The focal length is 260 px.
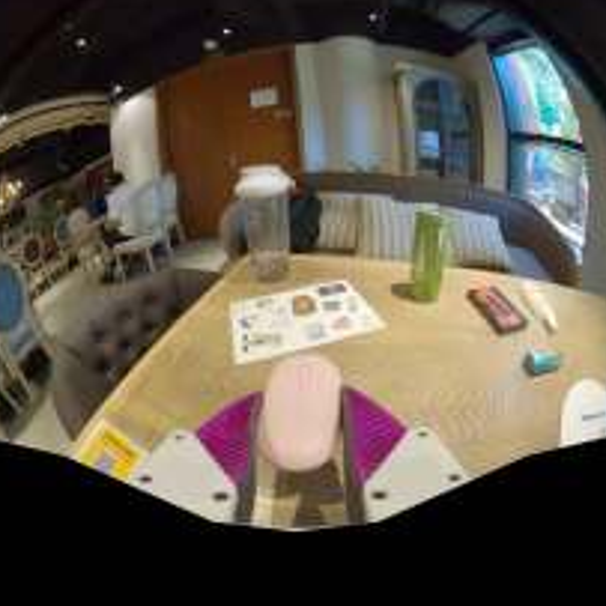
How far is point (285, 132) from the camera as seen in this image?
2.50m

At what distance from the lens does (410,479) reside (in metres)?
0.07

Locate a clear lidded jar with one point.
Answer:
(264,225)

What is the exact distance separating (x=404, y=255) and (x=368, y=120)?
2058 millimetres

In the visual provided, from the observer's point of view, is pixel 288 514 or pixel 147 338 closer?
pixel 288 514

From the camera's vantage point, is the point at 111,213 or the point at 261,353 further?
the point at 111,213

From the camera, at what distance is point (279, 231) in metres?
0.46

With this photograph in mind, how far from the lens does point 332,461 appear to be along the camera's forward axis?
0.21 metres

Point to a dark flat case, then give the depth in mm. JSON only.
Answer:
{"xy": [497, 308], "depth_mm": 349}

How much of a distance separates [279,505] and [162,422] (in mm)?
164

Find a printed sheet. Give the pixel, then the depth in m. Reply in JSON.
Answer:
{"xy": [308, 317], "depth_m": 0.402}

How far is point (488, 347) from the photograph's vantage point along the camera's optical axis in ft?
0.99

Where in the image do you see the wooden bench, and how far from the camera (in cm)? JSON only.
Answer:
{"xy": [440, 365], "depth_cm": 29.2}

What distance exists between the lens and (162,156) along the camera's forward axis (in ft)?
8.68

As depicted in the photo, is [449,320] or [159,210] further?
[159,210]

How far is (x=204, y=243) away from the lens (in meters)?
3.22

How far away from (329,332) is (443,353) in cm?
16.3

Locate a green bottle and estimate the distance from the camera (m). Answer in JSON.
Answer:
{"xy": [428, 252], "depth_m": 0.367}

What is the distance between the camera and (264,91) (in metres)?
2.23

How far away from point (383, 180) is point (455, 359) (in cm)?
129.4

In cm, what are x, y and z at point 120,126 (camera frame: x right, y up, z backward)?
(-262.0, 252.7, -234.7)

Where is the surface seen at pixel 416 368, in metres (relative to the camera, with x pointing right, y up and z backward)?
(0.140, -0.082, -0.295)
